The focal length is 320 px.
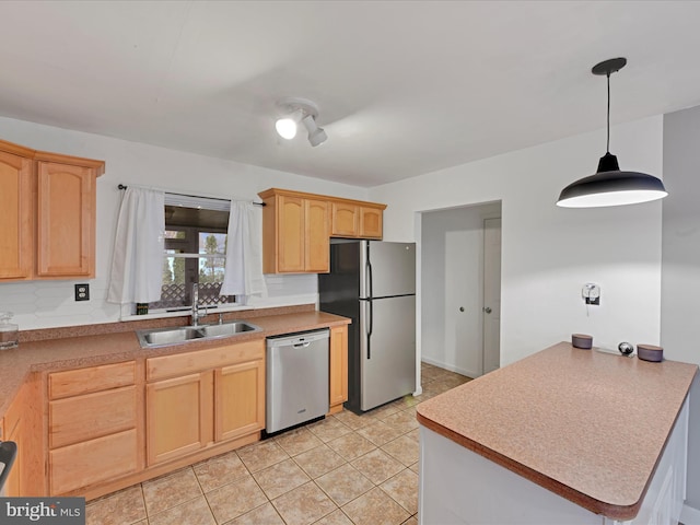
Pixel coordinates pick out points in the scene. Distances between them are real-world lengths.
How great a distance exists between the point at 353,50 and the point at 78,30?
3.73 ft

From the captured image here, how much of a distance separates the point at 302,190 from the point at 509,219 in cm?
216

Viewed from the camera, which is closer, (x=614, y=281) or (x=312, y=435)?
(x=614, y=281)

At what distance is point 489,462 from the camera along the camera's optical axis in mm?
1141

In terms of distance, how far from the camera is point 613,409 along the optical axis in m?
1.37

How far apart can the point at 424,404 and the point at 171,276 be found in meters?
2.46

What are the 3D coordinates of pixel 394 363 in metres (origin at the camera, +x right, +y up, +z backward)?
(0.46, -1.06, -3.34)

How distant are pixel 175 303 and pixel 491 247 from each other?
3.47m

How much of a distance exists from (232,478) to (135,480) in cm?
63

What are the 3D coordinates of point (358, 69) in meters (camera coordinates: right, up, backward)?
(0.04, 0.95, -1.58)

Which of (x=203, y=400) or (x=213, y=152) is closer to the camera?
(x=203, y=400)

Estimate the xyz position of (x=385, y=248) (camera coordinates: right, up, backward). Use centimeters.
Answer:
(36, 14, -327)

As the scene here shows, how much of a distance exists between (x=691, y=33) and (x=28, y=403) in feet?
11.9

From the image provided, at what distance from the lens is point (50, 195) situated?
6.77 feet

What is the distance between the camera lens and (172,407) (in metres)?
2.25

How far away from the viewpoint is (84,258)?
2193 mm

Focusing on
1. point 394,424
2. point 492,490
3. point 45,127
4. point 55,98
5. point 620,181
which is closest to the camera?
point 492,490

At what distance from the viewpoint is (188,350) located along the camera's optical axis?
2.30m

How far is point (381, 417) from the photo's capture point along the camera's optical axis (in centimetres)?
311

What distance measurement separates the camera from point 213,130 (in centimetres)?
236

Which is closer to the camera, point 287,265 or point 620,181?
point 620,181

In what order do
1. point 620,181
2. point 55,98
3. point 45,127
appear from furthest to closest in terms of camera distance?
point 45,127, point 55,98, point 620,181

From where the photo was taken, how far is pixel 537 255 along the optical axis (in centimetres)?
258
